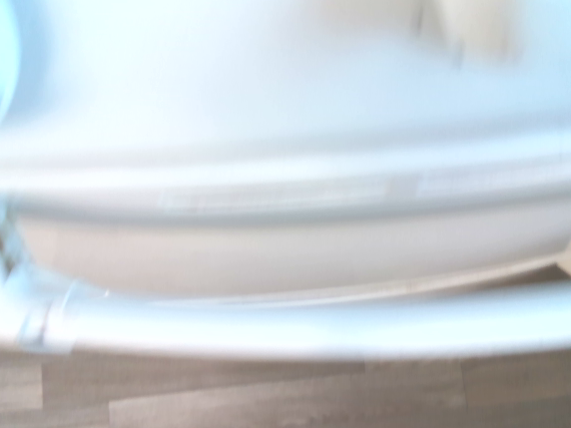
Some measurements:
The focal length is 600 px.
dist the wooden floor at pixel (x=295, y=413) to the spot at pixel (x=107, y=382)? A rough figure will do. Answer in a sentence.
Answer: Between the wooden floor at pixel (x=295, y=413) and the spot at pixel (x=107, y=382), the distance is 0.29 m.
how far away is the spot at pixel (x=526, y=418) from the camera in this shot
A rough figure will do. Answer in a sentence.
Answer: In this image, the depth of the spot at pixel (x=526, y=418) is roughly 0.95 m.
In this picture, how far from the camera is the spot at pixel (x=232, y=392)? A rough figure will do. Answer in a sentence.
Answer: The spot at pixel (x=232, y=392) lies at roughly 0.94 m from the camera.
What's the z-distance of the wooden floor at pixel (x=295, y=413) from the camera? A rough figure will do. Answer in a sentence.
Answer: The picture puts the wooden floor at pixel (x=295, y=413) at a depth of 0.94 m.
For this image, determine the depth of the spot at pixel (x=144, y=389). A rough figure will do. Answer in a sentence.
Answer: The spot at pixel (x=144, y=389) sits 0.94 m from the camera.
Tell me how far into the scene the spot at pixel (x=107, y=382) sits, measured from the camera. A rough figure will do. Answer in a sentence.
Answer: From where the picture was taken, the spot at pixel (x=107, y=382) is about 0.94 m away.
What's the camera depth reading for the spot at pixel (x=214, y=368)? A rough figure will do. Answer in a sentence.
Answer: From the viewpoint of this photo, the spot at pixel (x=214, y=368) is 0.94 m away.
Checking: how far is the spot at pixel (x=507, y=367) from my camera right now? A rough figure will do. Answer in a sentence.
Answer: The range from the camera to the spot at pixel (x=507, y=367) is 0.96 m.
